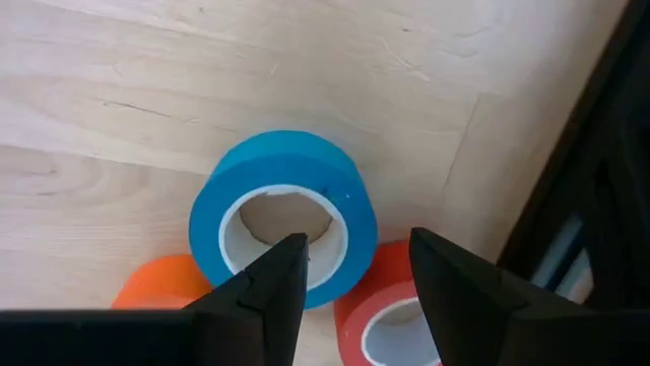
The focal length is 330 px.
- Pulled directly away from the camera, would the red roll at (382, 329) lead the way ahead of the blue roll at (285, 162)?
= yes
- For which would a laser rangefinder at the camera measure a longer light flight time: the blue roll at (285, 162) or the red roll at (382, 329)?
= the red roll
